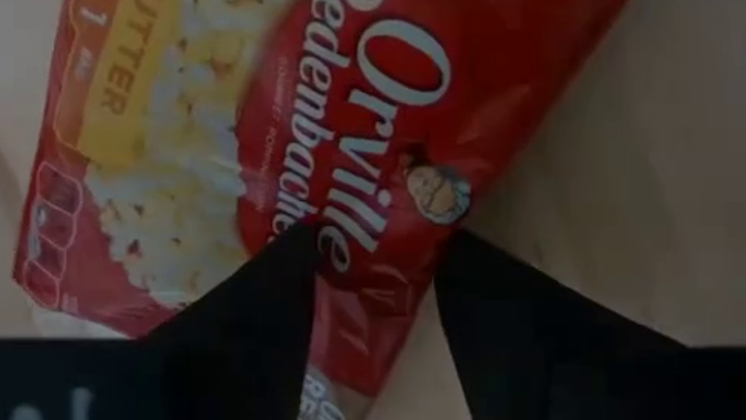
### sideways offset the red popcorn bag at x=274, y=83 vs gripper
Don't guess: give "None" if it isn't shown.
2.2 cm to the left.

